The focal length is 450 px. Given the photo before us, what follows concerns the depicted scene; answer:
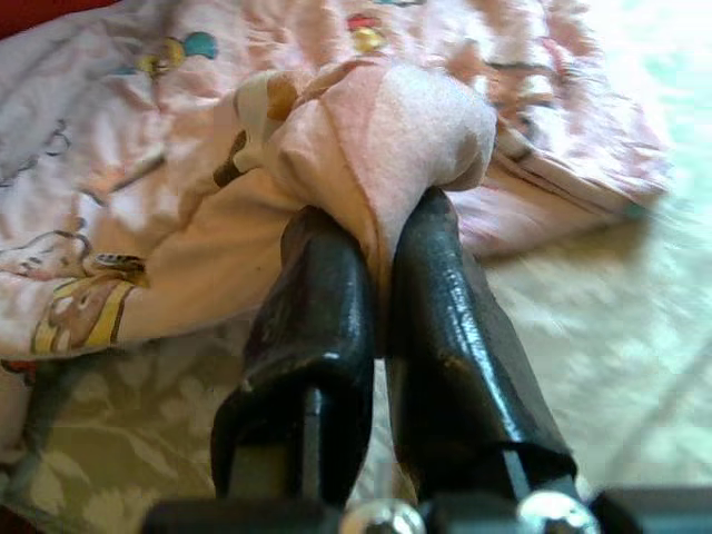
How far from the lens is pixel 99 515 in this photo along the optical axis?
33.7cm

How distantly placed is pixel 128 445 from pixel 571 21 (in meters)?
0.731

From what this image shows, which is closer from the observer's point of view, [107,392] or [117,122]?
[107,392]

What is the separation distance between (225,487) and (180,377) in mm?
314

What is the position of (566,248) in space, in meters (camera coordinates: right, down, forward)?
(0.216, -0.014, 0.443)

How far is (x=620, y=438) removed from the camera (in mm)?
347

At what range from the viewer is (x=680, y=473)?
1.097 ft

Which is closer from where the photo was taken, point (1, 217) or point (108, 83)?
point (1, 217)

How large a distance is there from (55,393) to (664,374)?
0.508 m

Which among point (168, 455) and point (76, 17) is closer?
point (168, 455)

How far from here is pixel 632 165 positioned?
18.22 inches

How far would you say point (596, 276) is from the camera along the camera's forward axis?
429 mm

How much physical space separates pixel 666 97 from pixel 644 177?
0.238 metres

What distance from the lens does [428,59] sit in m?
0.585

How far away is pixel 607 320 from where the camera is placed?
1.327 feet

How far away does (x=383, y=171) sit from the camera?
66 millimetres

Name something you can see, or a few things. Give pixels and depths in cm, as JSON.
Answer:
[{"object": "quilt", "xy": [378, 124], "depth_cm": 7.0}]

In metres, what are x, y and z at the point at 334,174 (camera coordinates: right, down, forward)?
(-0.003, -0.013, 0.067)
